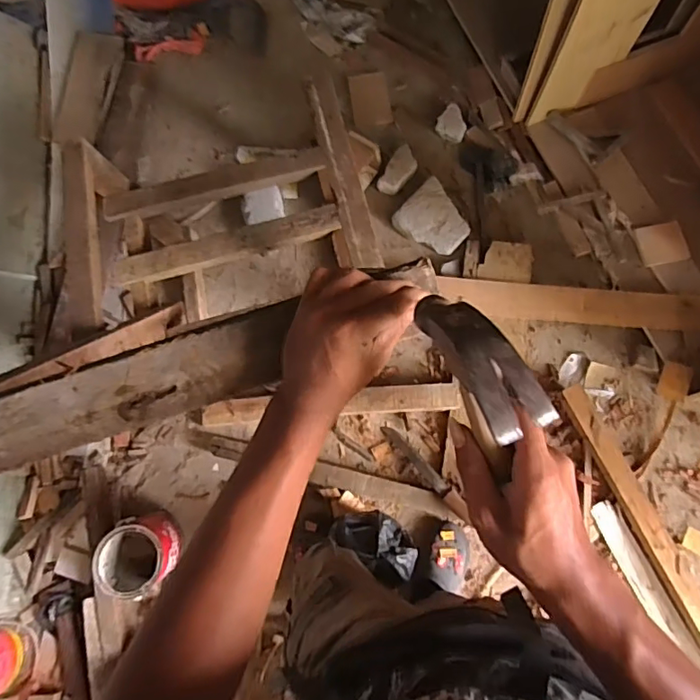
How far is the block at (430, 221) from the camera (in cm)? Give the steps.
Opposite edges: (409, 196), (459, 246)
Actual size ~ 20.7 cm
Size in the image = sqrt((459 - 409)**2 + (246 - 196)**2) = 71 px
Focal length ~ 520 px
Distance from the camera = focal length * actual size / size in the image = 520 * 20.7 / 71 = 151.6 cm
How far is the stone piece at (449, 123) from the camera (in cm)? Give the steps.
Opposite edges: (453, 102), (453, 143)
Actual size ~ 13.0 cm
Size in the image = 143 - 102 = 41 px
Distance from the camera = focal length * actual size / size in the image = 520 * 13.0 / 41 = 164.9 cm
